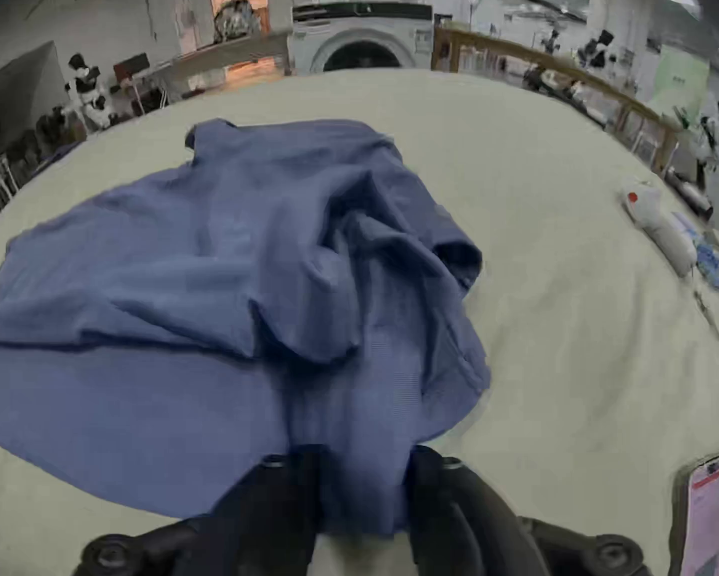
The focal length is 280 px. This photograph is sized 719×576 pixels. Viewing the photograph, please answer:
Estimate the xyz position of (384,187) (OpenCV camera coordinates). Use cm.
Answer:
(2.2, -9.1, 24.8)

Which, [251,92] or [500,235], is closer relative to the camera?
[500,235]

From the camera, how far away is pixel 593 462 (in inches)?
3.12

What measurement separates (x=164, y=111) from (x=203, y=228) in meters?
0.68

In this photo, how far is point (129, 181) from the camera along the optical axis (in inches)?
10.75

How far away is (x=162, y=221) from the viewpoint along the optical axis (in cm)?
26.0

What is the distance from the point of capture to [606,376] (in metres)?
0.10

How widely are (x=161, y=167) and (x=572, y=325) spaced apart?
42.5 centimetres

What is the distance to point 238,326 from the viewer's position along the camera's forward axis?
0.18 m

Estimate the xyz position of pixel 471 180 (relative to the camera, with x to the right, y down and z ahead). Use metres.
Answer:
(0.089, -0.089, 0.209)

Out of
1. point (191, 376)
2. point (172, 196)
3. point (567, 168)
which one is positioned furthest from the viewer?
point (172, 196)

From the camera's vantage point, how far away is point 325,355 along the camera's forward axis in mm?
169

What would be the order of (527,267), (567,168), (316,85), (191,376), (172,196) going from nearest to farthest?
(527,267) < (191,376) < (567,168) < (172,196) < (316,85)

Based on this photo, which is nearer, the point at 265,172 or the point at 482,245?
the point at 482,245

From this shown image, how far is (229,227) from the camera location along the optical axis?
0.23m

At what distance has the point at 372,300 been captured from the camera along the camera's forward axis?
0.18 meters

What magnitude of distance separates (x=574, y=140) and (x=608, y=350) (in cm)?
37.2

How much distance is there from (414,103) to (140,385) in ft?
1.49

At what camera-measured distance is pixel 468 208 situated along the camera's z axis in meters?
0.18

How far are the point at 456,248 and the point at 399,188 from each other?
0.09 meters

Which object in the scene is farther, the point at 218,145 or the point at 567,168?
the point at 218,145

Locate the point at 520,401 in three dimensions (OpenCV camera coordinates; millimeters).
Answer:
(70, 47, 103)

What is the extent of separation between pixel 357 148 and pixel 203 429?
297 millimetres
